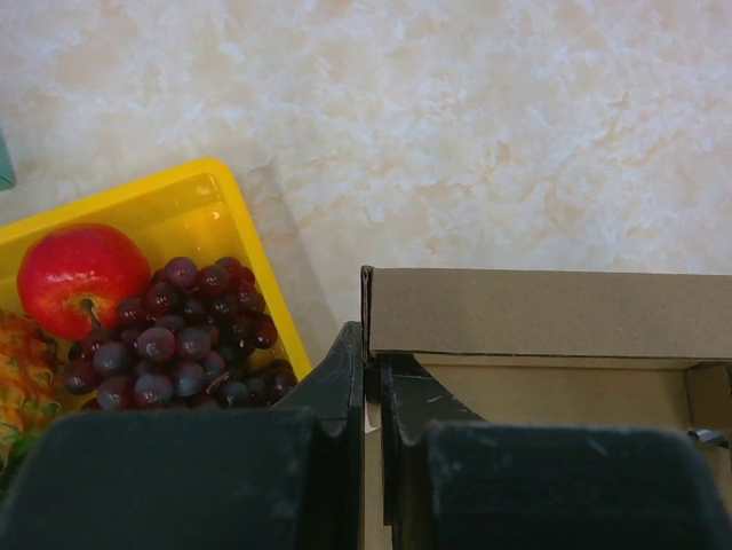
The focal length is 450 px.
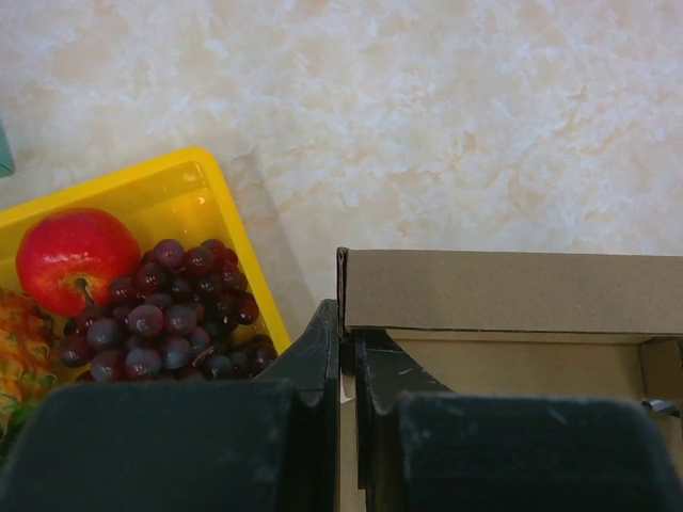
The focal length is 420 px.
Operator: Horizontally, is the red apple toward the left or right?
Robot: Left.
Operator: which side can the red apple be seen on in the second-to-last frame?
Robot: Left.
